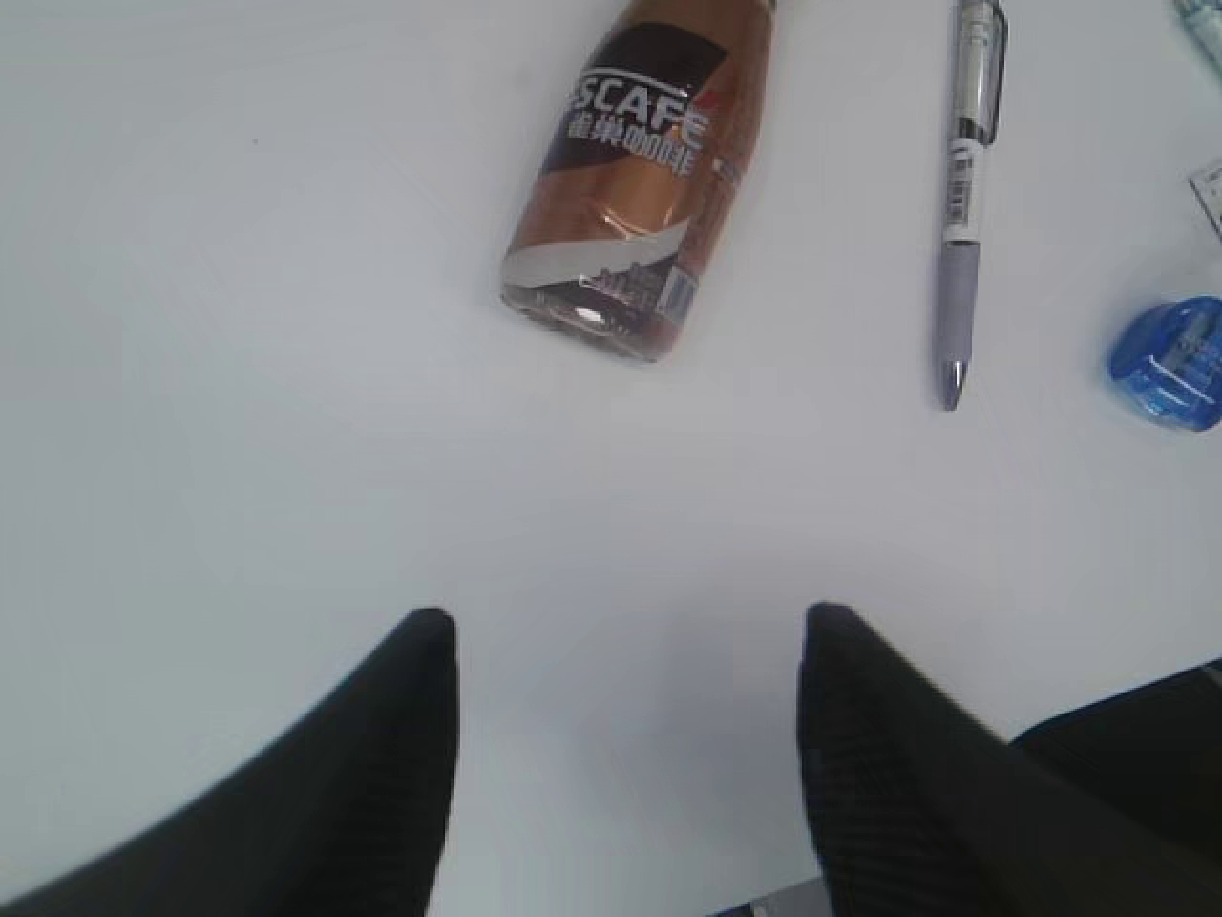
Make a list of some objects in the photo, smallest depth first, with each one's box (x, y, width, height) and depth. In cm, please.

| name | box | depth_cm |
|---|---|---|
| brown coffee bottle | [502, 0, 273, 361] | 25.9 |
| white label | [657, 267, 40, 58] | 26.9 |
| blue bottle cap | [1109, 296, 113, 136] | 30.7 |
| white label | [943, 139, 44, 104] | 31.0 |
| gray pen | [936, 0, 72, 411] | 31.1 |

